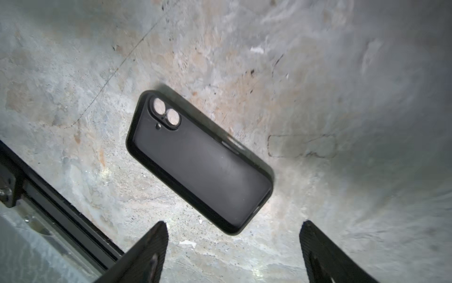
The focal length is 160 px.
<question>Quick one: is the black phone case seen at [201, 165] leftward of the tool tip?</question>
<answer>yep</answer>
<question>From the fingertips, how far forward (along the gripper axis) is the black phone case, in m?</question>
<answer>0.073m</answer>
